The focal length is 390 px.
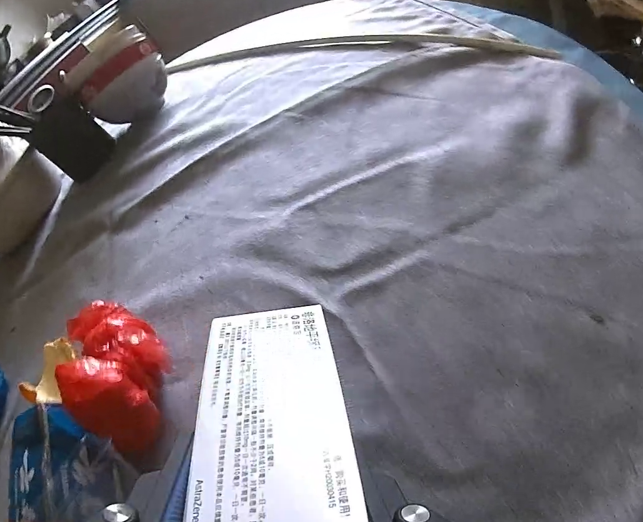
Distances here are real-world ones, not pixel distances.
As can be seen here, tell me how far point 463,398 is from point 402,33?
33.6 cm

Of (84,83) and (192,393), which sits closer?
(192,393)

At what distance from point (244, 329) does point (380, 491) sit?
0.081 meters

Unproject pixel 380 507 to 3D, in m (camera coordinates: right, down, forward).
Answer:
(0.016, 0.055, 0.074)

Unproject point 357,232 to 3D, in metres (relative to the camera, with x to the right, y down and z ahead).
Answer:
(0.019, -0.015, 0.199)

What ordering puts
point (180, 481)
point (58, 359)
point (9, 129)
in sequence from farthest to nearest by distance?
1. point (9, 129)
2. point (58, 359)
3. point (180, 481)

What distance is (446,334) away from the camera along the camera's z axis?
0.499 feet

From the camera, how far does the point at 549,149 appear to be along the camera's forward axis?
19.0 centimetres

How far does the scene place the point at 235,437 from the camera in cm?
9.3

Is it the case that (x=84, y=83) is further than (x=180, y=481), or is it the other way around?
(x=84, y=83)

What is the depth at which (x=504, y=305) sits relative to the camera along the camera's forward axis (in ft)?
0.495

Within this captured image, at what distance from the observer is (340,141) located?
249 millimetres

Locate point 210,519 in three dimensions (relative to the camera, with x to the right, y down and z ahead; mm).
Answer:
(-23, 57, 68)

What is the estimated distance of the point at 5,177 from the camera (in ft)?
1.083

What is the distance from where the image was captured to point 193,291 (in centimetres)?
21.6

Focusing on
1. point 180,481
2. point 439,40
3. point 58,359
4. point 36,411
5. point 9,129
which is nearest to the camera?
point 180,481

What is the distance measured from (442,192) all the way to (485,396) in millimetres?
107

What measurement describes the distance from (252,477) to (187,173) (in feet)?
0.879

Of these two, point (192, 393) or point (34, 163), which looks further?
point (34, 163)

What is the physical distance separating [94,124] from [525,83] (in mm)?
441

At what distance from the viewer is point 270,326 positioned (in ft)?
0.467

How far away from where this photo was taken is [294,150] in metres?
0.260

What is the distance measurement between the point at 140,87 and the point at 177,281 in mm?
297
